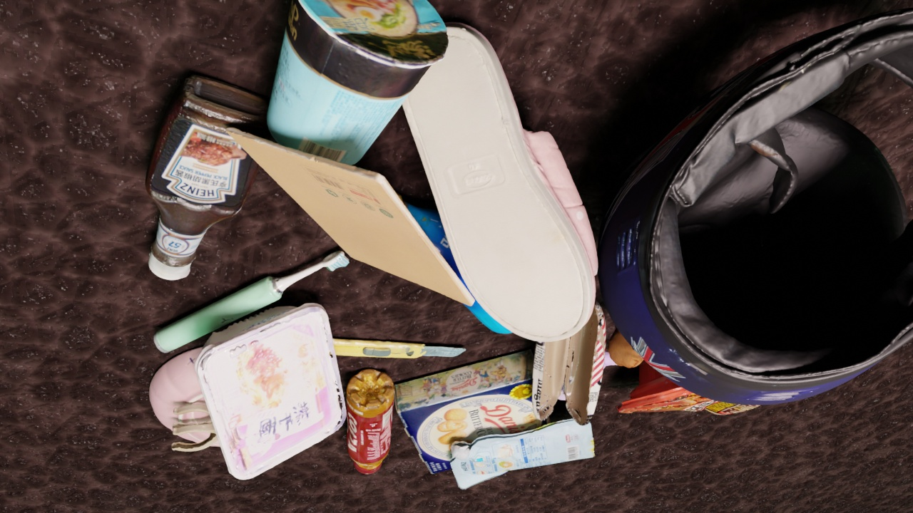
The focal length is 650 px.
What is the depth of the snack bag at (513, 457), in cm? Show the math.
Endpoints: (451, 467), (591, 432)
Real size ≈ 19.2 cm
Size in the image = √((591 - 451)² + (467 - 432)²) = 144 px
Distance from the camera = focal length · real size / size in the image = 650 · 19.2 / 144 = 86.7 cm
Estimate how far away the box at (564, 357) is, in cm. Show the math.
Endpoints: (594, 305), (583, 424)
Real size ≈ 13.8 cm
Size in the image = √((594 - 583)² + (424 - 305)²) = 120 px
Distance from the camera = focal length · real size / size in the image = 650 · 13.8 / 120 = 74.8 cm
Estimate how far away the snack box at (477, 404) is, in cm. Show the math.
Endpoints: (396, 412), (531, 376)
Real size ≈ 18.4 cm
Size in the image = √((531 - 396)² + (412 - 376)²) = 140 px
Distance from the camera = focal length · real size / size in the image = 650 · 18.4 / 140 = 85.4 cm
